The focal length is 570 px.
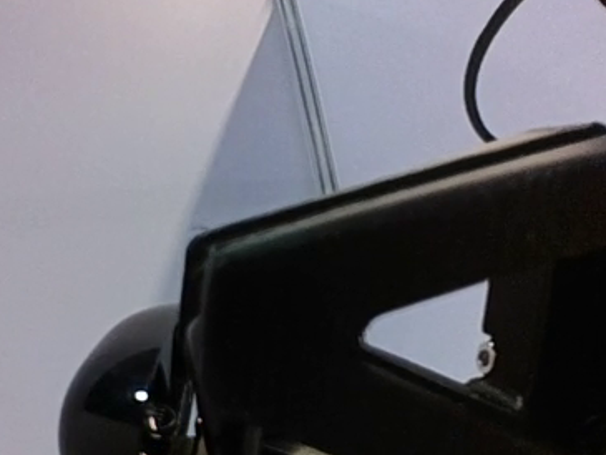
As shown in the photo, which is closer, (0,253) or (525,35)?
(0,253)

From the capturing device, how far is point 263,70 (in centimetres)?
103.6

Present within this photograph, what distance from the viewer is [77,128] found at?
72.0cm

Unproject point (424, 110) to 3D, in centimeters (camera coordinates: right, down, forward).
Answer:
(21.3, -20.6, 97.0)

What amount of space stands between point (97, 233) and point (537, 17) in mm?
743

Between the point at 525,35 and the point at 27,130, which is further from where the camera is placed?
the point at 525,35

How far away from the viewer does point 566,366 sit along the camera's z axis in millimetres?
62

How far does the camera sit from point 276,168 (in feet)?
3.354

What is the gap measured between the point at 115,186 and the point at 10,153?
0.160 metres

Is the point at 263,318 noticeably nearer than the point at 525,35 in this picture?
Yes

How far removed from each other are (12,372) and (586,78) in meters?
0.900

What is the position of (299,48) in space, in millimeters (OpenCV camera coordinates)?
(-3, -362, 1115)

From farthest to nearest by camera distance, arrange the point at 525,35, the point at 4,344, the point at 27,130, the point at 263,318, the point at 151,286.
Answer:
the point at 525,35 → the point at 151,286 → the point at 27,130 → the point at 4,344 → the point at 263,318

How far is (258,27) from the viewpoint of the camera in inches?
41.22

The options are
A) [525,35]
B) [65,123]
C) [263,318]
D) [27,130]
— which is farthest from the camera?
[525,35]

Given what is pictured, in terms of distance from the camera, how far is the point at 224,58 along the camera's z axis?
961mm

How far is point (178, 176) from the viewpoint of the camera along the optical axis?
843 millimetres

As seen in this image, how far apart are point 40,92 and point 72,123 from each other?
6.2 cm

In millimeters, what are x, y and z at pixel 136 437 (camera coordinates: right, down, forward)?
(-21, 27, 67)

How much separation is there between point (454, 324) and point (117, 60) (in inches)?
28.04

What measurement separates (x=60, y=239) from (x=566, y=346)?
70.3 centimetres

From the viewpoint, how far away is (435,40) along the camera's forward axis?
36.89 inches

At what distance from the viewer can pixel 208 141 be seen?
2.963 ft
